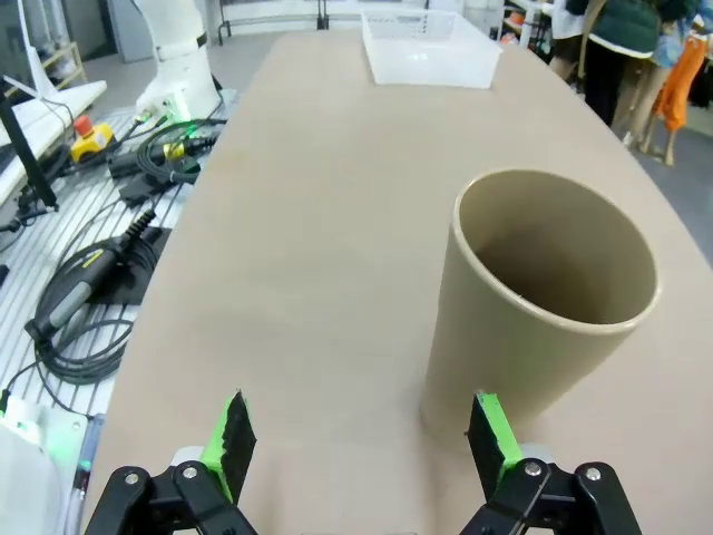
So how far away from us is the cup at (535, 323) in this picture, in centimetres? 11.4 cm
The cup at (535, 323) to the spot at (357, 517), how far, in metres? 0.166 m
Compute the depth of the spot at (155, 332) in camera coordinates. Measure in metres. 0.288 m
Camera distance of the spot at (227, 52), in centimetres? 295.9 cm
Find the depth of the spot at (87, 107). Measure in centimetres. 84.5 cm
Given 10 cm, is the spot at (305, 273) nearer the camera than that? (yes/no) no
